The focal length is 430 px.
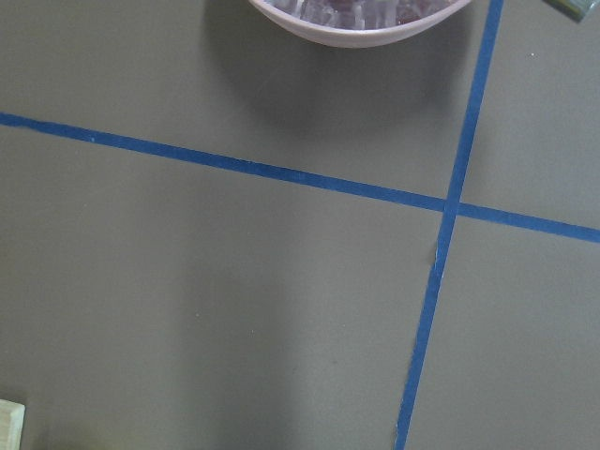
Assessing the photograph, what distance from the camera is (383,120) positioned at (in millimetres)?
338

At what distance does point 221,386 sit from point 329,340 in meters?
0.096

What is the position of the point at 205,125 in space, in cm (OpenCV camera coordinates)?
(-7.6, -7.8, 34.5)

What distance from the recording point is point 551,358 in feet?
1.118

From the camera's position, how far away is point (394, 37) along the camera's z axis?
0.877 feet

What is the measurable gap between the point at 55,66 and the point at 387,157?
0.906 feet

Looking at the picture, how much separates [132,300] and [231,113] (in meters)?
0.171

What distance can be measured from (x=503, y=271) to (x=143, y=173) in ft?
0.970

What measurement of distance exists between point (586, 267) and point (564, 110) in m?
0.123

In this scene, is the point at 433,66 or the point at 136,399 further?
the point at 136,399

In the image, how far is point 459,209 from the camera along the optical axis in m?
0.339

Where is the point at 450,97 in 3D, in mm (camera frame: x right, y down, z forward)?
(115, -97, 335)

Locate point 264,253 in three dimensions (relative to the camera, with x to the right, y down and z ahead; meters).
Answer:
(-0.029, 0.024, 0.348)

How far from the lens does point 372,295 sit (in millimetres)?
345

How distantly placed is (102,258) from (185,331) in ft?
0.295

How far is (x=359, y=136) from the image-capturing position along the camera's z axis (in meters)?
0.340

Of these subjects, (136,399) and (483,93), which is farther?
(136,399)

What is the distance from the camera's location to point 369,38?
0.861 ft

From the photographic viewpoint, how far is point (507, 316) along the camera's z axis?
13.42 inches

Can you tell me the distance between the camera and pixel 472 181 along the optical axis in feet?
1.106
